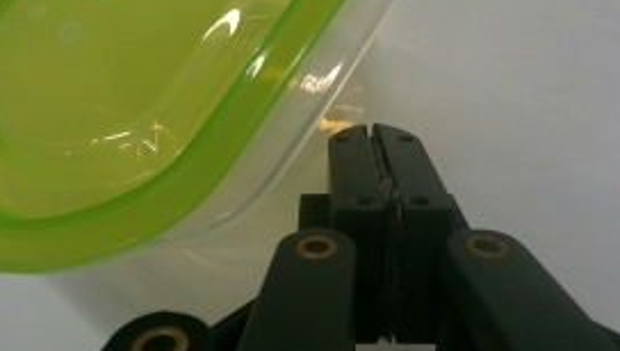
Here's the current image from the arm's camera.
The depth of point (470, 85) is 12.9 centimetres.
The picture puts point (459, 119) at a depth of 12.7 centimetres.
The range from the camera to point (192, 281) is 12.6 centimetres.
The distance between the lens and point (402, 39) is 13.9 centimetres.
